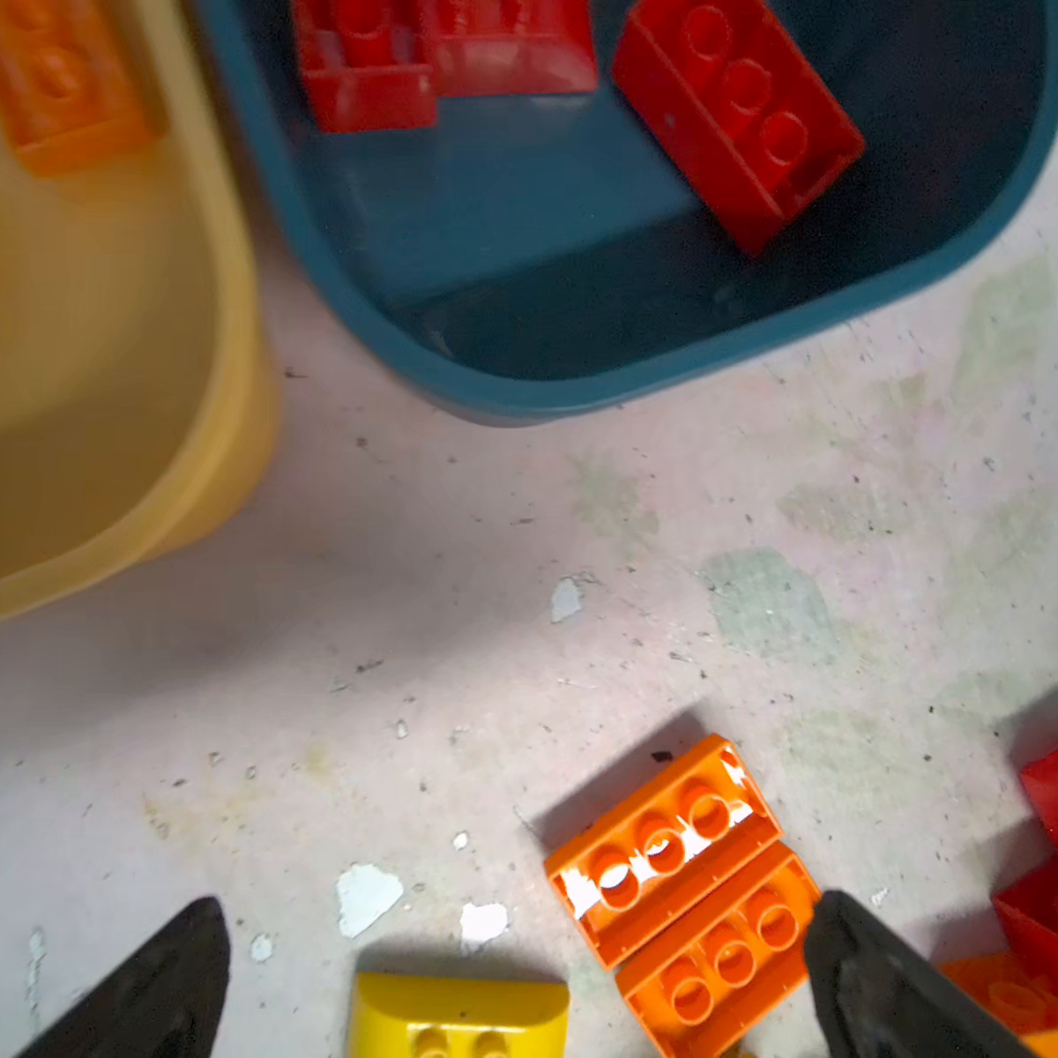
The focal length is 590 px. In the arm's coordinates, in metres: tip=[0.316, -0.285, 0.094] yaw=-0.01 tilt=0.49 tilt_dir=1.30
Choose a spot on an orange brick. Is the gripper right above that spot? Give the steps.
Orange brick: pixel (46, 46)
Going straight down, the gripper lands at: (472, 756)
Offset right in the image: about -0.104 m
Offset up in the image: about 0.169 m
Image right, in the arm's axes = (cos(yaw), sin(yaw)) = (cos(-0.01), sin(-0.01)) = (1.000, -0.010)
Image up, in the arm's axes = (-sin(yaw), cos(yaw)) = (0.010, 1.000)
Move = offset right * image right + offset up * image up = -0.104 * (1.000, -0.010) + 0.169 * (0.010, 1.000) = (-0.102, 0.170) m
Target = tip + move = (0.316, -0.285) + (-0.102, 0.170) = (0.214, -0.115) m
Distance to move = sqrt((-0.102)^2 + 0.170^2) = 0.198 m
Lined up (within 0.02 m)? 0.198 >= 0.02, so no
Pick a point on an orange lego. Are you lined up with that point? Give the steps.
Orange lego: pixel (651, 857)
Going straight down, the gripper lands at: (472, 756)
Offset right in the image: about 0.052 m
Offset up in the image: about -0.027 m
Image right, in the arm's axes = (cos(yaw), sin(yaw)) = (cos(-0.01), sin(-0.01)) = (1.000, -0.010)
Image up, in the arm's axes = (-sin(yaw), cos(yaw)) = (0.010, 1.000)
Move = offset right * image right + offset up * image up = 0.052 * (1.000, -0.010) + (-0.027) * (0.010, 1.000) = (0.052, -0.028) m
Target = tip + move = (0.316, -0.285) + (0.052, -0.028) = (0.368, -0.313) m
Distance to move = sqrt(0.052^2 + (-0.028)^2) = 0.059 m
Lined up (within 0.02 m)? 0.059 >= 0.02, so no
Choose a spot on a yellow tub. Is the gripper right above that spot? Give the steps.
Yellow tub: pixel (93, 402)
Going straight down, the gripper lands at: (472, 756)
Offset right in the image: about -0.102 m
Offset up in the image: about 0.094 m
Image right, in the arm's axes = (cos(yaw), sin(yaw)) = (cos(-0.01), sin(-0.01)) = (1.000, -0.010)
Image up, in the arm's axes = (-sin(yaw), cos(yaw)) = (0.010, 1.000)
Move = offset right * image right + offset up * image up = -0.102 * (1.000, -0.010) + 0.094 * (0.010, 1.000) = (-0.101, 0.095) m
Target = tip + move = (0.316, -0.285) + (-0.101, 0.095) = (0.215, -0.190) m
Distance to move = sqrt((-0.101)^2 + 0.095^2) = 0.139 m
Lined up (within 0.02 m)? 0.139 >= 0.02, so no
